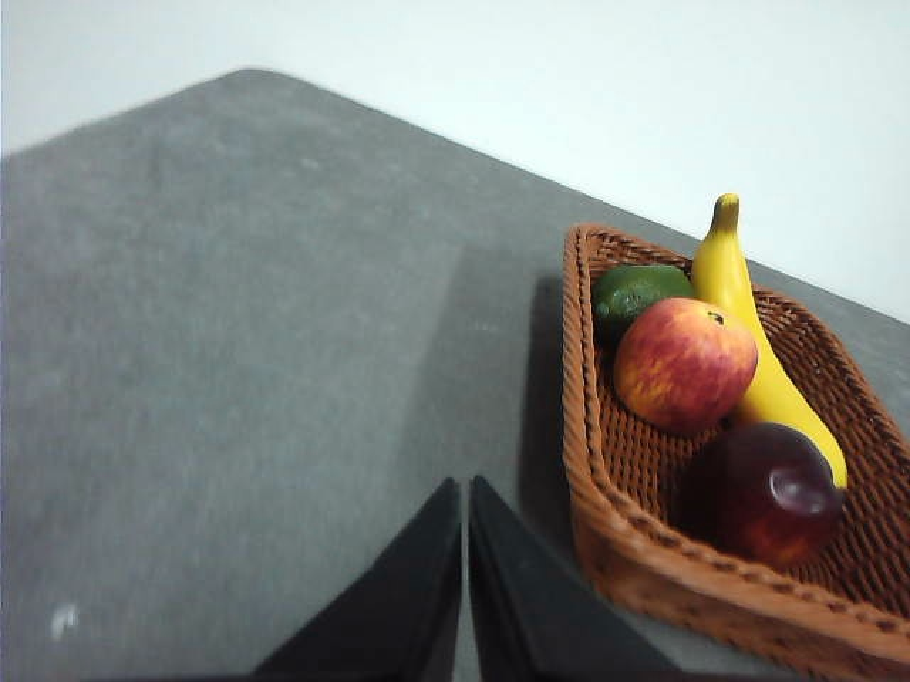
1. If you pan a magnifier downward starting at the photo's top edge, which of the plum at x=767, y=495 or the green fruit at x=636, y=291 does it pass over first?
the green fruit
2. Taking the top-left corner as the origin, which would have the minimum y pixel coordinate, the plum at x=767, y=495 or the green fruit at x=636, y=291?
the green fruit
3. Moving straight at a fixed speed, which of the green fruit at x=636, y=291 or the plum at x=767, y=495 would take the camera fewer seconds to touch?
the plum
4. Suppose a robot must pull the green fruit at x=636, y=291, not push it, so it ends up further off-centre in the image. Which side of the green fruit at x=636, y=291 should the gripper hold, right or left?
right
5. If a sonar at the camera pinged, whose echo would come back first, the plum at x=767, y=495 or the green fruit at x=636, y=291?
the plum
